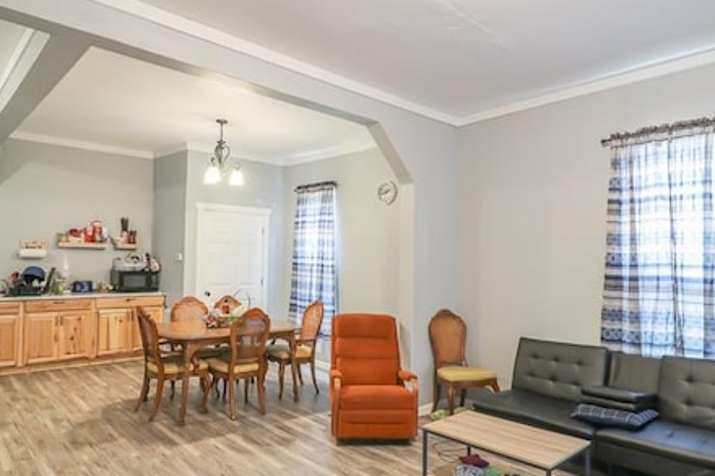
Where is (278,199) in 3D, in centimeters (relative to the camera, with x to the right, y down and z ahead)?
(-120, -57, 735)

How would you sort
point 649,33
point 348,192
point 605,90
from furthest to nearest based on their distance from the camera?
point 348,192
point 605,90
point 649,33

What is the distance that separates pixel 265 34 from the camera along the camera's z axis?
10.6 feet

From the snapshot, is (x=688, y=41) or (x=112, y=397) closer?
(x=688, y=41)

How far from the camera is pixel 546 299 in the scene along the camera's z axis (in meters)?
4.36

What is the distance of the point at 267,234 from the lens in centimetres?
721

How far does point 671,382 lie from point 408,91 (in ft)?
9.79

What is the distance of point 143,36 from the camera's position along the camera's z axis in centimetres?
280

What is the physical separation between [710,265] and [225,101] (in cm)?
413

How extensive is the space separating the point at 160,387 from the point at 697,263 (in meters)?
4.30

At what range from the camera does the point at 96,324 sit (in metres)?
6.04

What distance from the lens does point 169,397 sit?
4903 mm

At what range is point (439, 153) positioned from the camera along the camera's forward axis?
16.2 ft

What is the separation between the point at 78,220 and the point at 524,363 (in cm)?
587

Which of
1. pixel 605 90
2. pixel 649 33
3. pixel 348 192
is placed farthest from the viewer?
pixel 348 192

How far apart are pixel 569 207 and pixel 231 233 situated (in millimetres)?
4414

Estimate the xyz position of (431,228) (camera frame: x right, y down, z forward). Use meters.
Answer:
(0.70, -0.08, 4.76)

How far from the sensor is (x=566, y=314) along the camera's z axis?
167 inches

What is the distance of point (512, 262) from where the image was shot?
15.1 feet

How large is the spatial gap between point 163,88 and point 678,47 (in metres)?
3.99

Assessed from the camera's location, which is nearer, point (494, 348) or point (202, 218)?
point (494, 348)

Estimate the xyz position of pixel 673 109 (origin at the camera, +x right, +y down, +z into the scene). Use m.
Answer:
(2.30, -0.93, 3.76)

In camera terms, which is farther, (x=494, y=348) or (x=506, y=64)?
(x=494, y=348)
